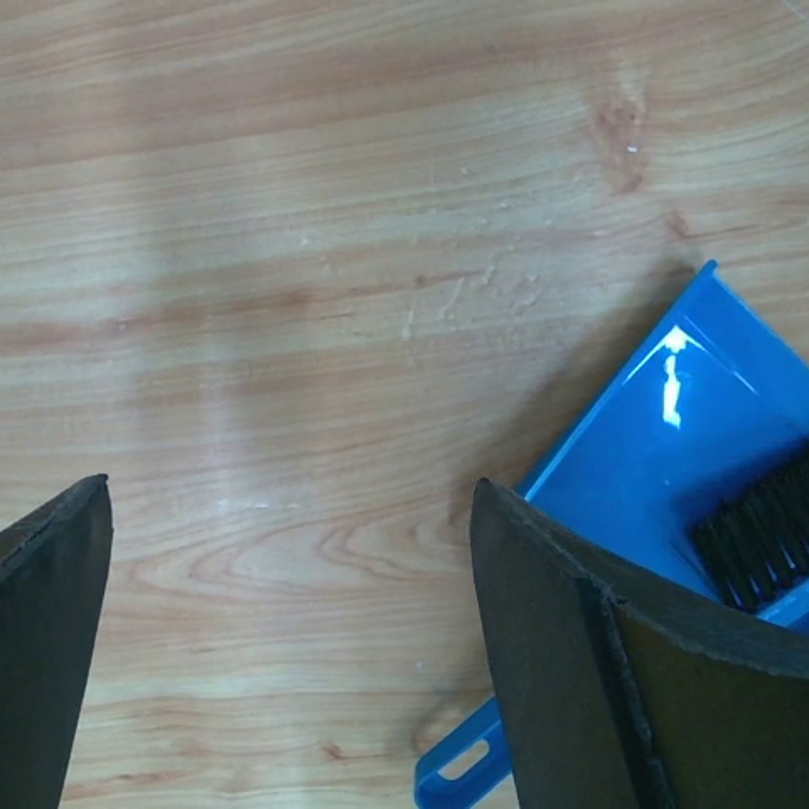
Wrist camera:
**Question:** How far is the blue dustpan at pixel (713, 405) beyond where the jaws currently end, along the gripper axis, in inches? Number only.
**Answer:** 2.4

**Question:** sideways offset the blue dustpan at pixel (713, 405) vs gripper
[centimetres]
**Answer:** right: 12.9

